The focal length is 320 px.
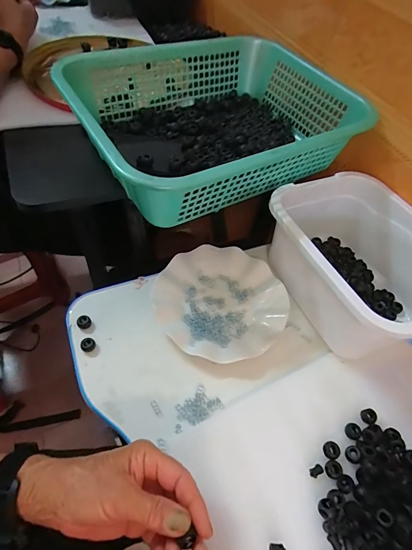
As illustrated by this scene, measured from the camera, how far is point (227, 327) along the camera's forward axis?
44.6cm

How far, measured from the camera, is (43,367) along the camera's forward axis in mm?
1035

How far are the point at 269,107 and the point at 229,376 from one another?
19.18 inches

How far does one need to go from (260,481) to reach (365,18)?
0.61 m

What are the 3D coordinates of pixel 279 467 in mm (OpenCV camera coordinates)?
(80, 209, 353)

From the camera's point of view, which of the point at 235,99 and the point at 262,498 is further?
the point at 235,99

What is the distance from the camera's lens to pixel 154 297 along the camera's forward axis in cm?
45.4

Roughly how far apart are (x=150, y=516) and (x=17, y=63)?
68.0 centimetres

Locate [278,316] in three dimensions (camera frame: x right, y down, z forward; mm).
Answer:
(102, 58, 454)

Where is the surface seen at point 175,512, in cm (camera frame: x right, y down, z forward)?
(-2.4, 19.0, 25.9)

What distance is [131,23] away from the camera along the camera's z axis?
76.5 centimetres

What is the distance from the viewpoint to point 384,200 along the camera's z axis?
475 mm

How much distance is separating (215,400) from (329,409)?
13.8 centimetres

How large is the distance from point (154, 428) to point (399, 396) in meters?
0.31

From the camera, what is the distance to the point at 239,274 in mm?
500

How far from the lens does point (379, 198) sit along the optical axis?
0.48m

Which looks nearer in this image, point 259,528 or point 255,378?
point 259,528

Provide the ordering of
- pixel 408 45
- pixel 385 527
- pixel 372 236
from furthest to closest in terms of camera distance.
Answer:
pixel 372 236, pixel 408 45, pixel 385 527

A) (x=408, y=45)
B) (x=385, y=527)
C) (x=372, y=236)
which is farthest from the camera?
(x=372, y=236)

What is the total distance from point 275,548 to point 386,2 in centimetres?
63.9

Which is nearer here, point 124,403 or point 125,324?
point 124,403

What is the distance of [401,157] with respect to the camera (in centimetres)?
45.9

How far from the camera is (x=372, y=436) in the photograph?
0.36 meters
